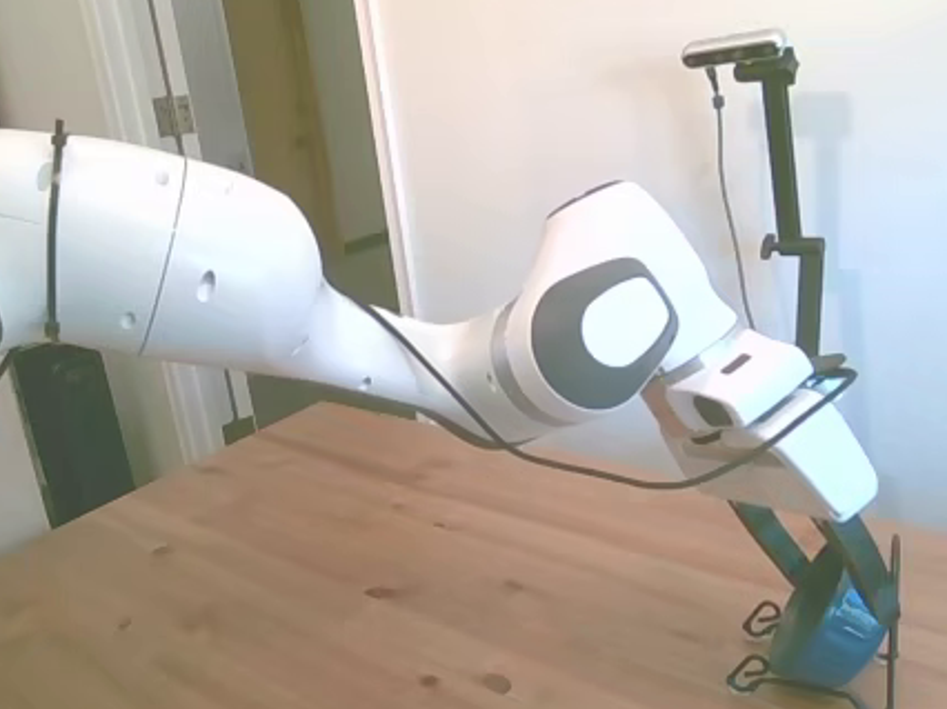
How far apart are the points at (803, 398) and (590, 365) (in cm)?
13.8
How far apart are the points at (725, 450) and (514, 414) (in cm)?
16.3
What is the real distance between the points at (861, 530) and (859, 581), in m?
0.033
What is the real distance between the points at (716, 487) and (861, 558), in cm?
12.1
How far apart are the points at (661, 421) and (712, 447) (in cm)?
5.5
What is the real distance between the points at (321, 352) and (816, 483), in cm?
31.0
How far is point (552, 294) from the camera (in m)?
0.526
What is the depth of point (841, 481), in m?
0.518
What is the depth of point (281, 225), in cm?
45.1
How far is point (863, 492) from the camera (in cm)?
52.0
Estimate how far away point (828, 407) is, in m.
0.529
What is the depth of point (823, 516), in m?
0.553
